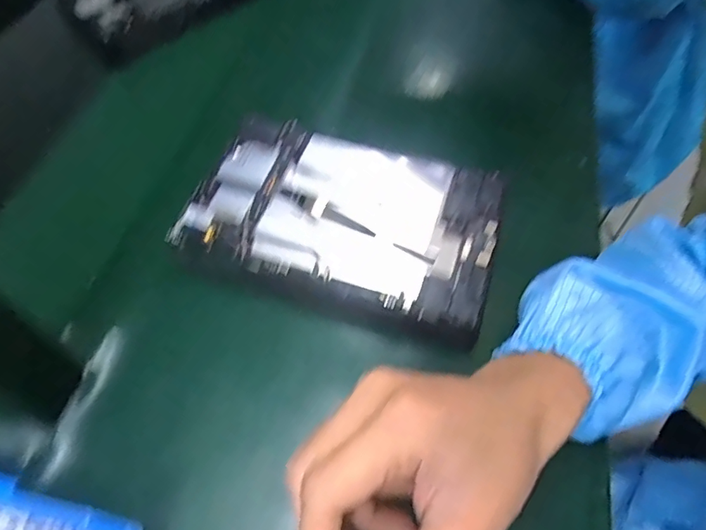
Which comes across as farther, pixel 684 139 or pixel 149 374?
pixel 684 139

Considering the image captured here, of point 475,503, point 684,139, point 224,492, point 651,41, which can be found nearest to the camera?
point 475,503

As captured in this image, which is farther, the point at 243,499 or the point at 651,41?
the point at 651,41

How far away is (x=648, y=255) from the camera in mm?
339

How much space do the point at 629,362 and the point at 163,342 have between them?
30.1cm

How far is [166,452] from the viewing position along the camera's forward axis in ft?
1.070

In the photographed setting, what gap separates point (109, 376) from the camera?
34.6 centimetres

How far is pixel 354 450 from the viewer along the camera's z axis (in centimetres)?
19.1

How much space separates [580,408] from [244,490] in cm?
21.4

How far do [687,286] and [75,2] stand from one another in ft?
2.222

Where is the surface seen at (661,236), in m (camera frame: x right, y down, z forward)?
(0.210, -0.020, 0.340)

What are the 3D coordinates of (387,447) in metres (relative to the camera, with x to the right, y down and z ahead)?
(0.013, 0.070, 0.190)

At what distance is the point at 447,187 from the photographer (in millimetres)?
405

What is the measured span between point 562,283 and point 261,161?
26.0 cm

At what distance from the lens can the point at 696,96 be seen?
708 mm

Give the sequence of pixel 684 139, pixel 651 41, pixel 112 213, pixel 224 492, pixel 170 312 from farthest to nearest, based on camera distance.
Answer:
pixel 684 139 → pixel 651 41 → pixel 112 213 → pixel 170 312 → pixel 224 492

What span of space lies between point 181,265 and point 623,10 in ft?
1.982

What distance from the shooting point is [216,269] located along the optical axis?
0.382 meters

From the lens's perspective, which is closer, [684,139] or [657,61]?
[657,61]

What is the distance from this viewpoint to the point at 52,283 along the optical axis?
51.6cm

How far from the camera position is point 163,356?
35.8 centimetres

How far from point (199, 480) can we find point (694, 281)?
329mm

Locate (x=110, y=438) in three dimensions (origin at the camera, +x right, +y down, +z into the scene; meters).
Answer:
(-0.157, 0.112, 0.322)
